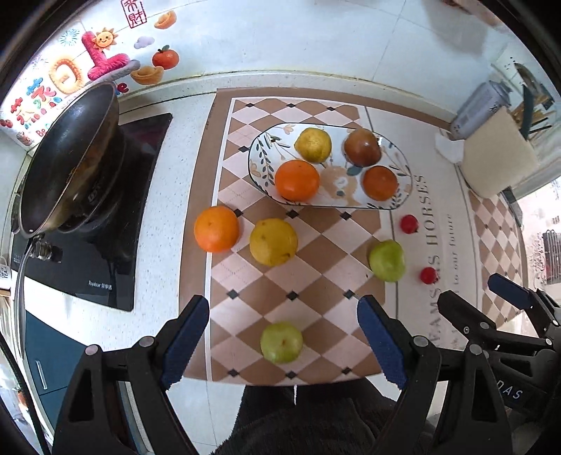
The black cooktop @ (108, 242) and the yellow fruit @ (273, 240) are 31cm apart.
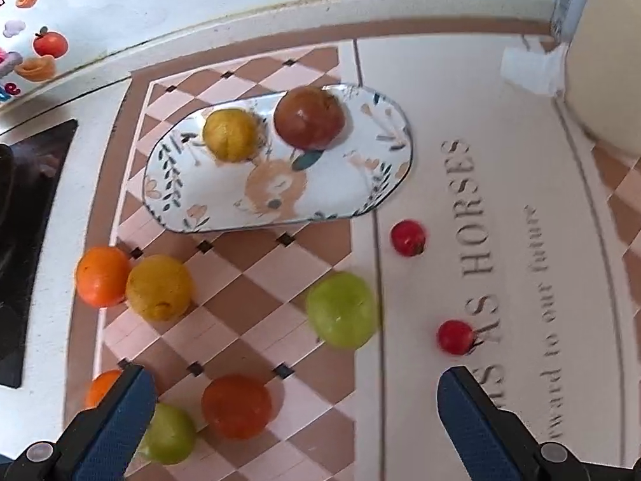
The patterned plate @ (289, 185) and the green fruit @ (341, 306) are 15cm apart.
